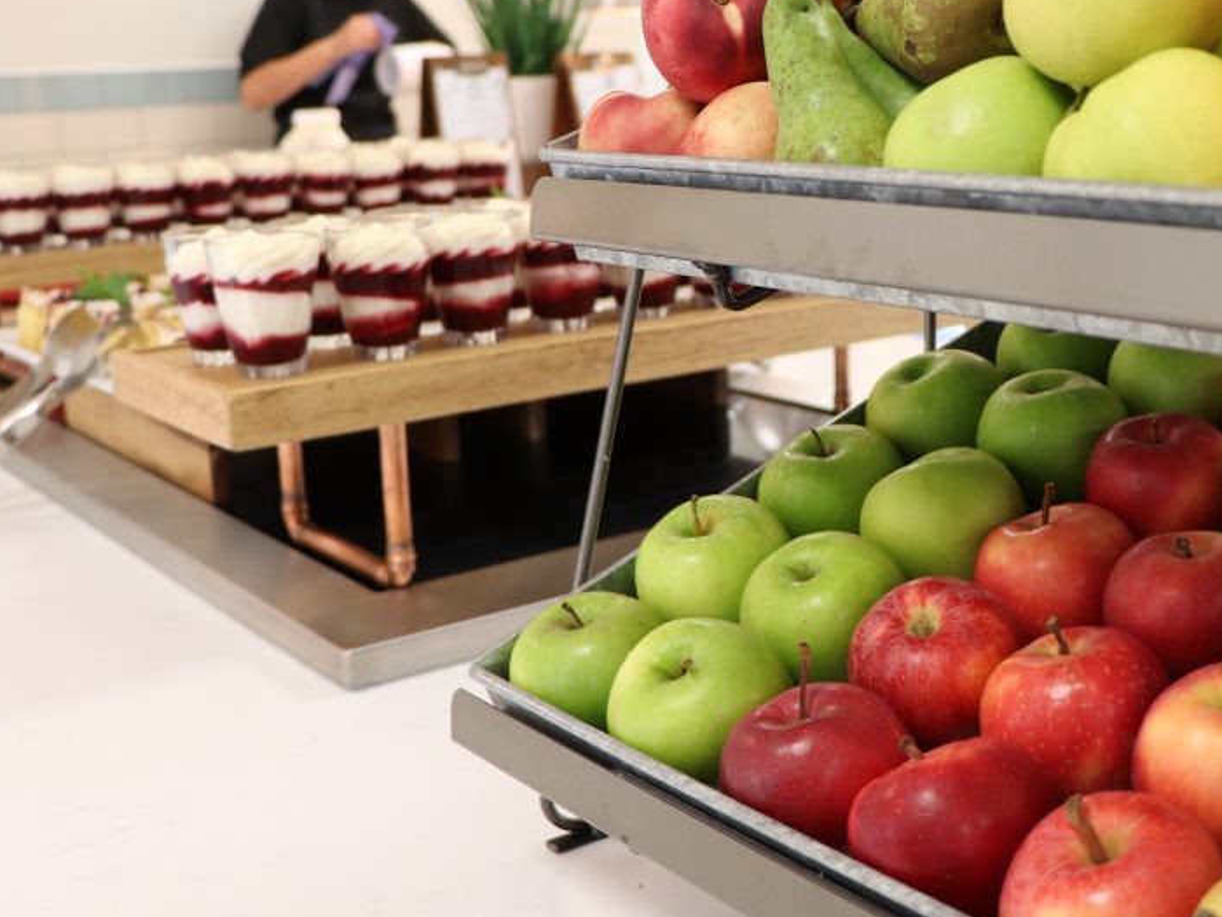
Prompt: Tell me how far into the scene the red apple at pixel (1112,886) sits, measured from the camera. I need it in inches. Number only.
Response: 31.9

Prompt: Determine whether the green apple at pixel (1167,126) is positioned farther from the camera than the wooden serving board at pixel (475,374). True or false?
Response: false

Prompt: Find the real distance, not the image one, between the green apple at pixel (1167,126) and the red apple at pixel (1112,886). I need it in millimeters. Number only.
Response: 247

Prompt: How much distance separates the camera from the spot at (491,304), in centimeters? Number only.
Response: 162.0

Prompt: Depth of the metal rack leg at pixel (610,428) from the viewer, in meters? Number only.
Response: 1.102

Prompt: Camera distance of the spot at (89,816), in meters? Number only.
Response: 1.182

